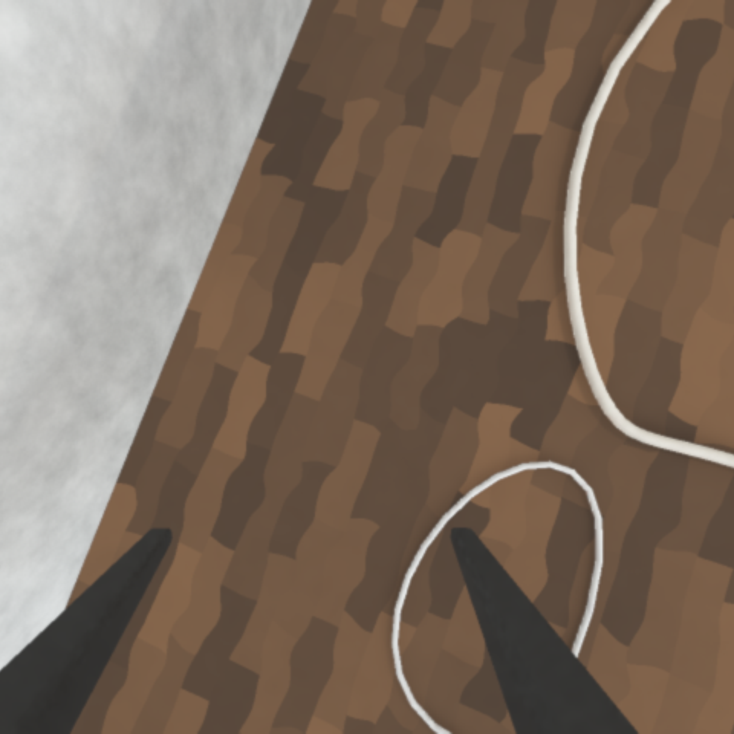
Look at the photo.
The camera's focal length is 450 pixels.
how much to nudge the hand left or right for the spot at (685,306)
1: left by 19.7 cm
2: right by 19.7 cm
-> 2: right by 19.7 cm
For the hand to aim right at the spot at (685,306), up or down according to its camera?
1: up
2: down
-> 1: up
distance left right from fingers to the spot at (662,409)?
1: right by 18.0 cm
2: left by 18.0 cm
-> 1: right by 18.0 cm
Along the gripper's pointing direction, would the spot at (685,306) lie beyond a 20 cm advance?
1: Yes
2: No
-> 2: No
